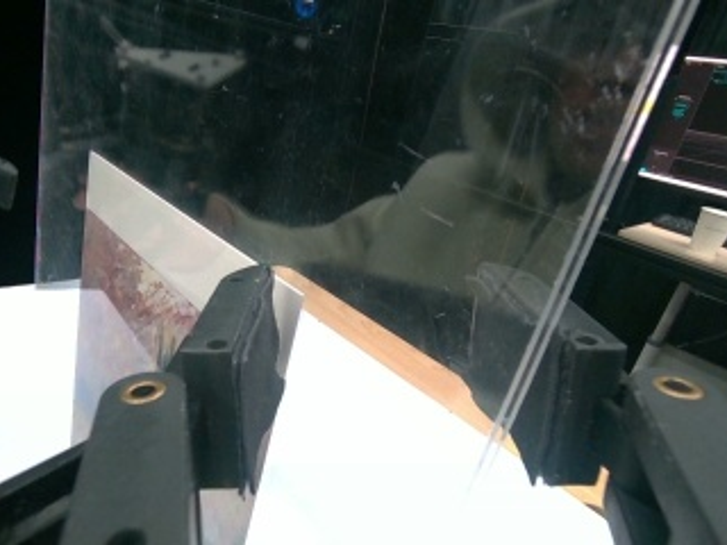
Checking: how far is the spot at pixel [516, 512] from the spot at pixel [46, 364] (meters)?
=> ~0.415 meters.
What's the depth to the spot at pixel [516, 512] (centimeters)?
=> ~39.8 centimeters.
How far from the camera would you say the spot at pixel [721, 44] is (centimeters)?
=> ~164.9 centimeters.
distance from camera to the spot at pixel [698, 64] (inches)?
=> ~56.1 inches.
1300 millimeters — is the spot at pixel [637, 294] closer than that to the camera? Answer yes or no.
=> No.
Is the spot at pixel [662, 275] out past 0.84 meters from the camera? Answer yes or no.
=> Yes.
